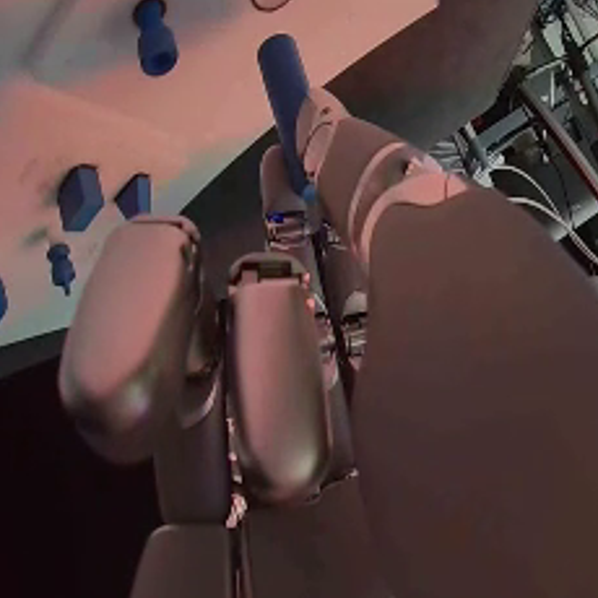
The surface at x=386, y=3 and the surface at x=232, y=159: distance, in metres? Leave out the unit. 0.137
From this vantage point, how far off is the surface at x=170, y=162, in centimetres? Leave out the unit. 20.4
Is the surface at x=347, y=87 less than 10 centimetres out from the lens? no
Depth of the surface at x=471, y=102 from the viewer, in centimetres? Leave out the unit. 43.4
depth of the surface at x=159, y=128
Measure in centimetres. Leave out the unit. 17.1
